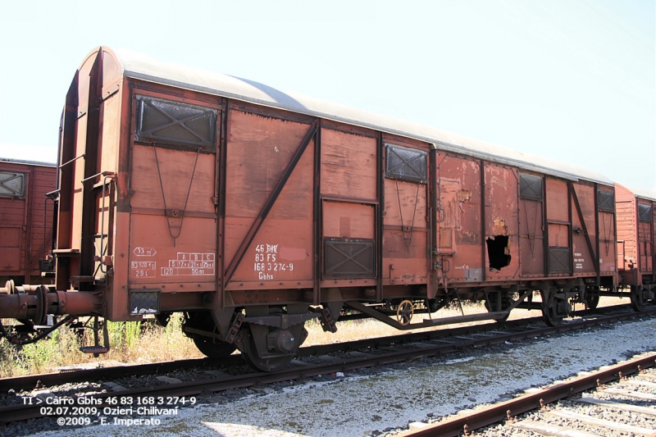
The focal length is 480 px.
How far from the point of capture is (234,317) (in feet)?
22.1

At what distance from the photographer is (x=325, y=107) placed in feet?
25.7

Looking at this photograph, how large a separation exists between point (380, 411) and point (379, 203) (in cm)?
359

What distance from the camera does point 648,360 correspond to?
316 inches

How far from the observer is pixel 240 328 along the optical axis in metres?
6.91

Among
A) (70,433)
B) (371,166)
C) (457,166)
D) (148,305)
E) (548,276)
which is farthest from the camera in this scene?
(548,276)

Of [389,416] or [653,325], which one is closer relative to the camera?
[389,416]

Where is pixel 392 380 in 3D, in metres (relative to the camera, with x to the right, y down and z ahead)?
(0.94, 2.36, 7.02)

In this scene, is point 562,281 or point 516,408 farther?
point 562,281

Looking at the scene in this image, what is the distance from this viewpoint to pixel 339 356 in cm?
859

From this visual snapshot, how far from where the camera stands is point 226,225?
6477 mm

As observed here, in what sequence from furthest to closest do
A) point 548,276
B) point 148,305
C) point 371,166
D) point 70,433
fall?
point 548,276
point 371,166
point 148,305
point 70,433

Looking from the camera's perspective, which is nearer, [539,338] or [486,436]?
[486,436]

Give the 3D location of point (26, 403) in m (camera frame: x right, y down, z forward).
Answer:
(-3.46, 2.12, 5.54)

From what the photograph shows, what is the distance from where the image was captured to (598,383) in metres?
6.86

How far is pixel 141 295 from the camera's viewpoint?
18.9 feet

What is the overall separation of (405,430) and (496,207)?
6.65 m

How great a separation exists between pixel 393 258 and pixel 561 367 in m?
3.31

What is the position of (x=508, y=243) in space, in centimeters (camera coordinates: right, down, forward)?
(401, 55, 1072)

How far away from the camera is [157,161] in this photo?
237 inches

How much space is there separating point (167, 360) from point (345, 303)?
316cm

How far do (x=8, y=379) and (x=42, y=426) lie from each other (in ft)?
5.08

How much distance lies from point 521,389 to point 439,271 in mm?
2801
